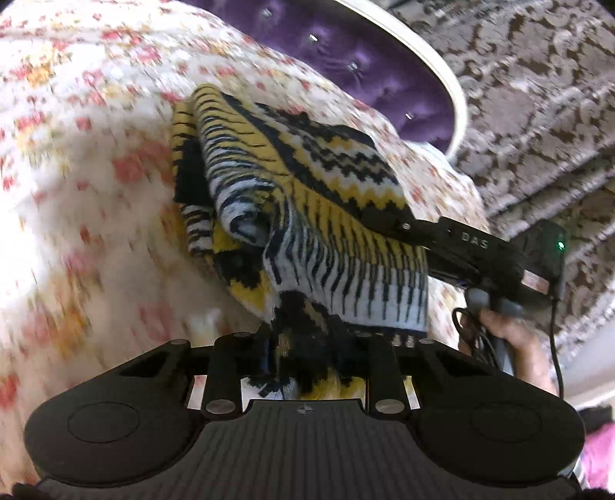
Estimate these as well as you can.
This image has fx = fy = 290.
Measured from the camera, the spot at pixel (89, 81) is 15 centimeters away.
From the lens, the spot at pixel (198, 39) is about 26 centimeters away.
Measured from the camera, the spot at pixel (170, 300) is 14 centimeters away.
